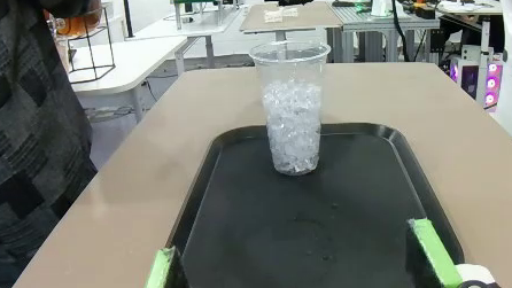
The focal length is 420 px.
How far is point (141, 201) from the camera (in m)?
0.46
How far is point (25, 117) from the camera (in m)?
0.46
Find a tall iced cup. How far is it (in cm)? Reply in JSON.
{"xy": [291, 65], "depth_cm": 42.3}
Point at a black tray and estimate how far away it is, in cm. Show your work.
Pixel: (268, 240)
Edge pixels: (177, 220), (444, 213)
Apparent size = √((444 − 177)² + (220 − 213)²) = 267 px
True size ≈ 26.7 cm
Depth = focal length × true size / apparent size = 420 × 26.7 / 267 = 42.0 cm
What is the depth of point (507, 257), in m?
0.33
